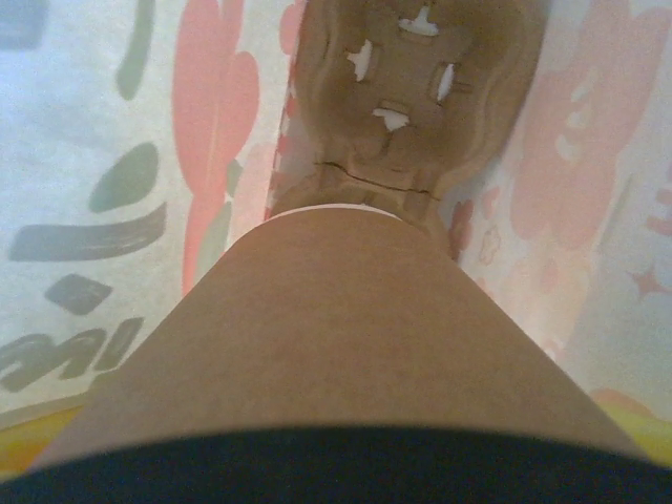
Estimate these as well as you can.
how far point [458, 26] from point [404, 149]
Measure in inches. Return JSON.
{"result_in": 1.8}

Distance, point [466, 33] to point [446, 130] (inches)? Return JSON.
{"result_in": 1.3}

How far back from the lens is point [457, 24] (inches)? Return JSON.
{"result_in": 5.7}

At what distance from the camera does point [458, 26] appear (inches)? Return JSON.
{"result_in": 5.7}

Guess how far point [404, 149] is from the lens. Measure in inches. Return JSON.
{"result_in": 6.5}

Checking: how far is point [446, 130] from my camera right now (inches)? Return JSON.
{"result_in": 6.3}

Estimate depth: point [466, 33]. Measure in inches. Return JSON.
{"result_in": 5.7}

